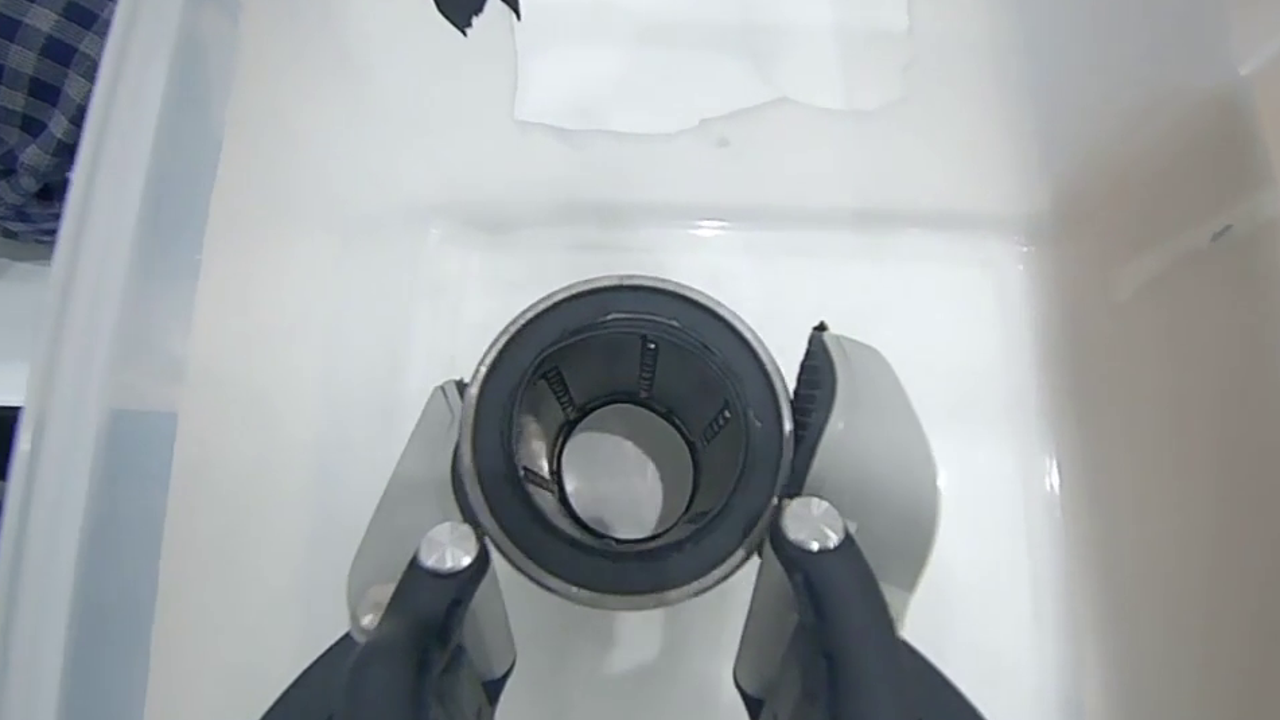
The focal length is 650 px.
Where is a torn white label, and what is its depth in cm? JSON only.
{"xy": [661, 16], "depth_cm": 11.3}
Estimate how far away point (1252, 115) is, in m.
0.113
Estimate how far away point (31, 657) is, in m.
0.065
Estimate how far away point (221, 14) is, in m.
0.094
